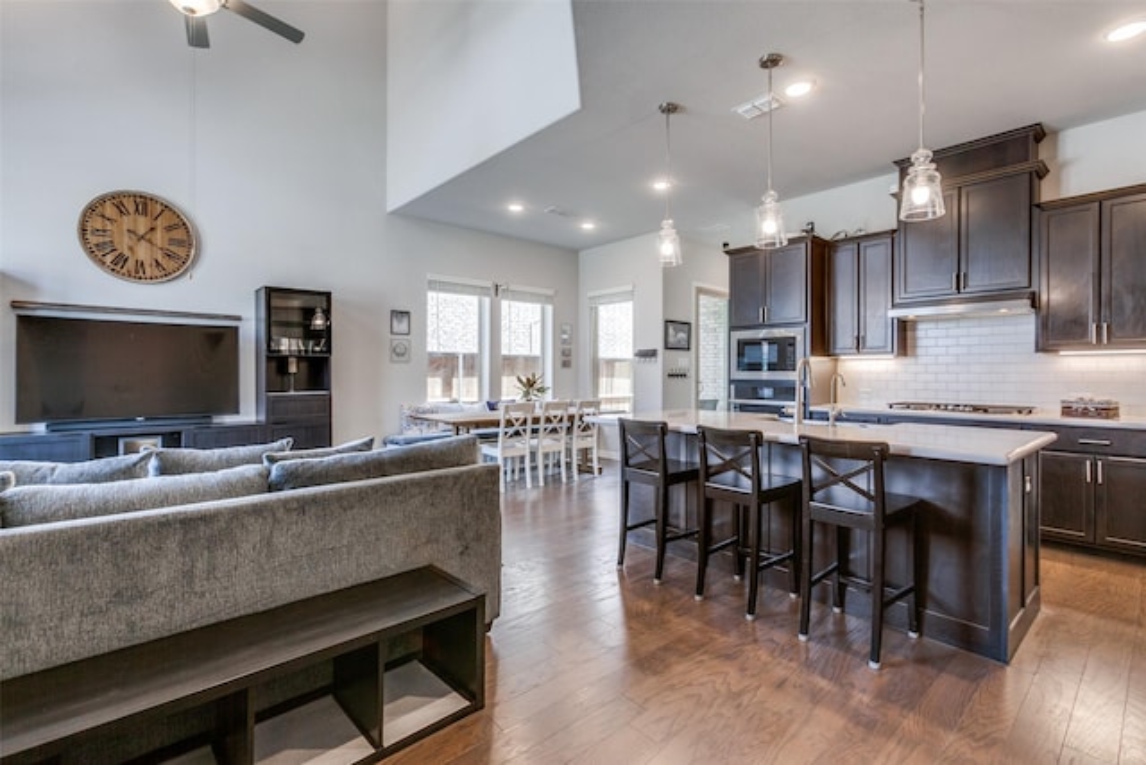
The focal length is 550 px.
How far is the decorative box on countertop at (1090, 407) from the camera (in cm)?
364.1
